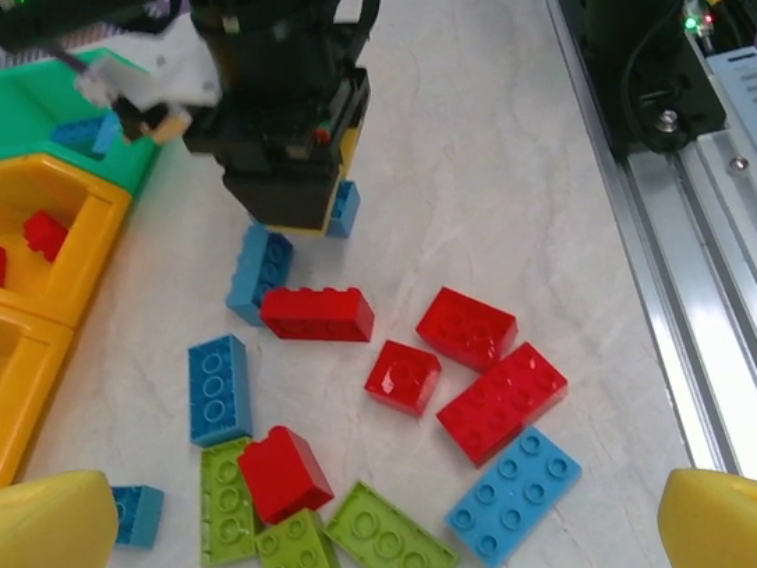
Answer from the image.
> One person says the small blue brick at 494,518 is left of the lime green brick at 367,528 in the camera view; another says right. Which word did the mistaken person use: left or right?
left
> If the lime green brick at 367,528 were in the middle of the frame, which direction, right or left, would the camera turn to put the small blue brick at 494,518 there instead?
right
